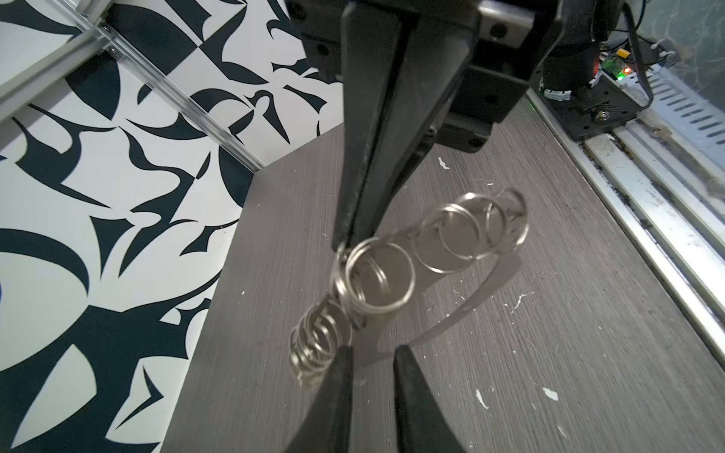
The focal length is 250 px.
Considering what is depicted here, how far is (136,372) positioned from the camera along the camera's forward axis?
45.3 centimetres

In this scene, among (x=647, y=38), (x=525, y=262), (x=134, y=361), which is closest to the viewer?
(x=525, y=262)

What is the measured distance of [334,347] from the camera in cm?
10.6

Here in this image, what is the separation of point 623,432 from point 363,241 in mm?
270

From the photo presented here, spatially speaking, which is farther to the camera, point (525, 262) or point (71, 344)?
point (71, 344)

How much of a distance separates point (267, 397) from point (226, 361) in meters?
0.131

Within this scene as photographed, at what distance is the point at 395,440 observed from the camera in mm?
266

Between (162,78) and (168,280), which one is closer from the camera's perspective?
(168,280)

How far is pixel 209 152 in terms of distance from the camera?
730mm

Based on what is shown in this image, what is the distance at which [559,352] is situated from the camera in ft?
0.777

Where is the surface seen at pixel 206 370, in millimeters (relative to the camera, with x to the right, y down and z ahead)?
(-301, 263, 460)

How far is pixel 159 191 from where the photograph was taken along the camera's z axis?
1.908 ft

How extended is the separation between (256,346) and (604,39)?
631 millimetres

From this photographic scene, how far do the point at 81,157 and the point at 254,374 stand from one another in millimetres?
504

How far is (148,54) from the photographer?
605mm

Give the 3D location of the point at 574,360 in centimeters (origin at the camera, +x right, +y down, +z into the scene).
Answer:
(18.4, 12.3, 23.0)

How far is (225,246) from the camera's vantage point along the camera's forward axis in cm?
67.6
